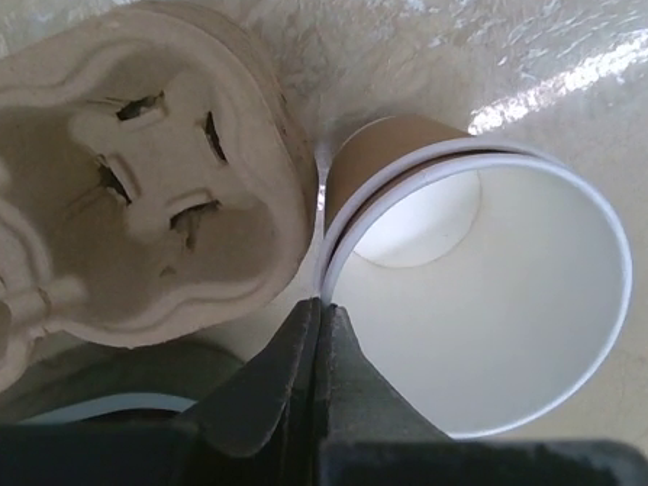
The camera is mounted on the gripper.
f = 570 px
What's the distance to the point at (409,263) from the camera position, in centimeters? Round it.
23
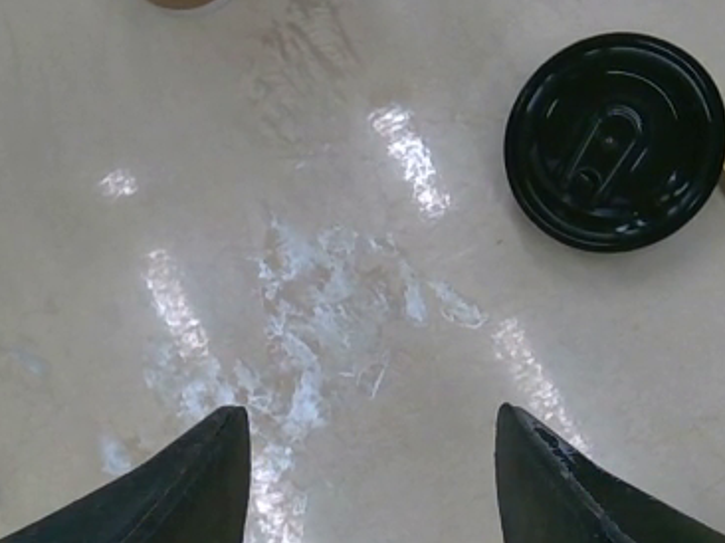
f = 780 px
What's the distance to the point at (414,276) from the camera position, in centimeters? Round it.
38
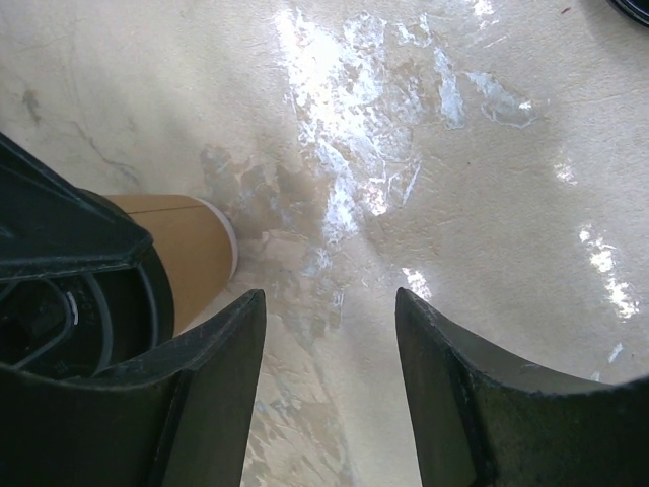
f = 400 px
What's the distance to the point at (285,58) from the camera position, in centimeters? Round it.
20
